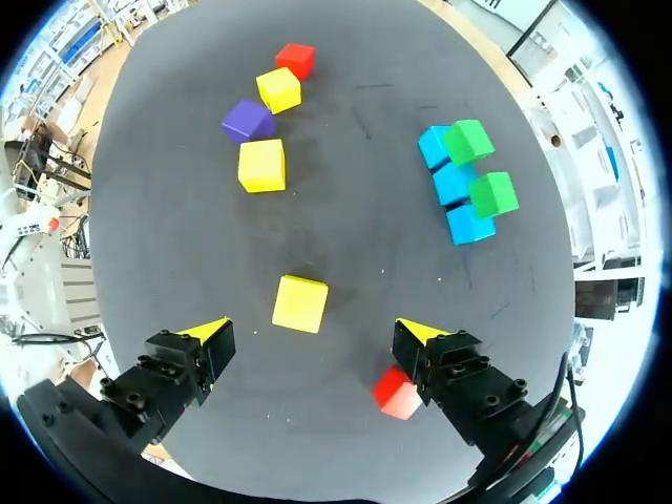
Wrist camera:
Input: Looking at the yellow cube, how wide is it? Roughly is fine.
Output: About 29 mm.
